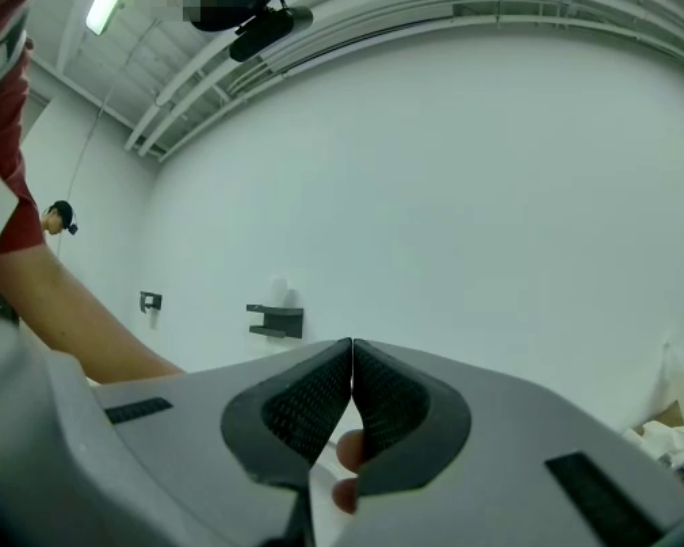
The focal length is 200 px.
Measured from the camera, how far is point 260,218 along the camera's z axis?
83.0cm

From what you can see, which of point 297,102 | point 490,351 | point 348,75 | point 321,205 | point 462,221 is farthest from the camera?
point 297,102

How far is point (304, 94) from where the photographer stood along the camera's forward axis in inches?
36.37

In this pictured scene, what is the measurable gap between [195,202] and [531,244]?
65.71 inches

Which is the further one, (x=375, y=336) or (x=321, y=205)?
(x=321, y=205)

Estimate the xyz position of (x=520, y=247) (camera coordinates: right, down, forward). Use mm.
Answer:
(473, -54, 429)

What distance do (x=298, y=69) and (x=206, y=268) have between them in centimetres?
128.6

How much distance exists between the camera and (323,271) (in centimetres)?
66.1

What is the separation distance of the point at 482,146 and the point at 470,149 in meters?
0.044

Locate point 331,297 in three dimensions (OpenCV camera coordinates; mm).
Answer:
(-33, 73, 633)

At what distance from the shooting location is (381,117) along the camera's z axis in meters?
0.675

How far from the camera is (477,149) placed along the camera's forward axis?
505mm

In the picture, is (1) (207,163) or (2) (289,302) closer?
(2) (289,302)

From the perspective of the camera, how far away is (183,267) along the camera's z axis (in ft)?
3.419

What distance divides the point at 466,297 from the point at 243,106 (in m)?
1.901

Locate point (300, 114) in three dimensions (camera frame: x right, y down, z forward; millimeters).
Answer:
(-239, -834, 885)

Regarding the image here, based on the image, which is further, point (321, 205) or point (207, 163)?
point (207, 163)

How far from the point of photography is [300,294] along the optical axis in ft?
2.238

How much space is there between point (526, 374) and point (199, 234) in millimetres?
1480

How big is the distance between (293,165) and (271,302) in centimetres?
59.0

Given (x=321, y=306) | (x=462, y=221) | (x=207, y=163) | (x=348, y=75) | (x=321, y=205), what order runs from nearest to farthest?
(x=462, y=221)
(x=321, y=306)
(x=321, y=205)
(x=348, y=75)
(x=207, y=163)

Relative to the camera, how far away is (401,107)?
2.114ft

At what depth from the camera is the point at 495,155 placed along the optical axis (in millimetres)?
479
